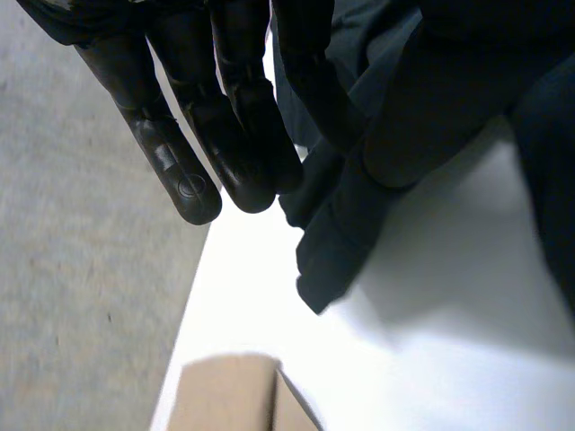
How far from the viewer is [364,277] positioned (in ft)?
0.665

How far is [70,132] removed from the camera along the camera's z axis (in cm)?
49.1

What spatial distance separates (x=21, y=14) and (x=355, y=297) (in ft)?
1.916

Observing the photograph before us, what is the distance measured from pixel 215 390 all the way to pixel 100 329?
0.299m

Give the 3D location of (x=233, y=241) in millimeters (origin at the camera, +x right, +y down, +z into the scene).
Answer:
(-68, 29, 436)

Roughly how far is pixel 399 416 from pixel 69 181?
502mm

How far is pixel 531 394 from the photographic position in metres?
0.115

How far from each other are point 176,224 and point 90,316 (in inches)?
6.84

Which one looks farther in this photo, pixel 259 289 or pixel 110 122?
pixel 110 122

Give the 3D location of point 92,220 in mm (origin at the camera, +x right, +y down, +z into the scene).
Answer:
(-276, 3, 493)

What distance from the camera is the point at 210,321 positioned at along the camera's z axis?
41.6cm

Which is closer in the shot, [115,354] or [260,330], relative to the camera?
[260,330]

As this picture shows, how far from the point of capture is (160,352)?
518 millimetres

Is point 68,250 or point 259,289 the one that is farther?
point 68,250

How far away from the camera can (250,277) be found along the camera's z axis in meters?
0.349

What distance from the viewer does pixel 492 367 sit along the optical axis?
128mm

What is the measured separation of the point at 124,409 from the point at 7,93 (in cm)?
45.6

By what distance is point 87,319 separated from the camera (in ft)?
1.568

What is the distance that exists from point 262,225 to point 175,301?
25.6cm

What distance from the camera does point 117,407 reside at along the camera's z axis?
48.4 cm

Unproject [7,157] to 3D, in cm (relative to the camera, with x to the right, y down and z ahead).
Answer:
(-36.4, -7.9, 45.3)
